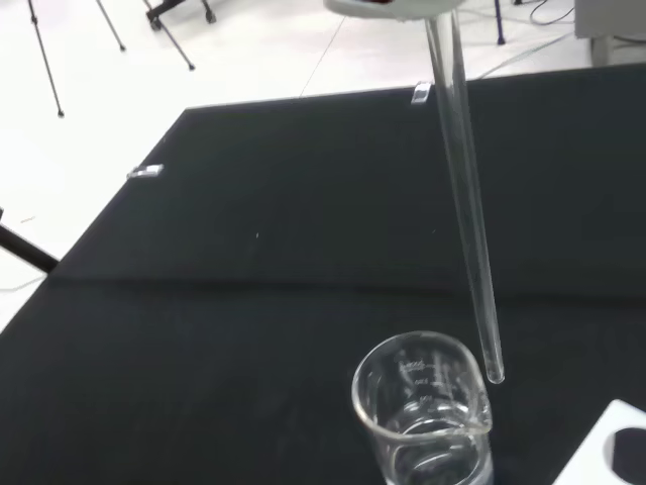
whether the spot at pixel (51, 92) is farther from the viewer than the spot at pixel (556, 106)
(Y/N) Y
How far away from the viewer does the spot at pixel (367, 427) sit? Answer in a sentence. Relative to the camera, the spot at pixel (367, 427) sits at a depth of 0.315 m.
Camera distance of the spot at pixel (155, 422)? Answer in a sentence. Seen from the camera, the spot at pixel (155, 422) lies at a depth of 0.477 m.
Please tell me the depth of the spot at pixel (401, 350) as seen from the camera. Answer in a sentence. In camera coordinates, the spot at pixel (401, 350) has a depth of 0.353 m.
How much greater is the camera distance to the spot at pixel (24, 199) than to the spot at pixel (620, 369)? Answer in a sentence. From the viewpoint, the spot at pixel (24, 199) is farther than the spot at pixel (620, 369) by approximately 2.019 m.
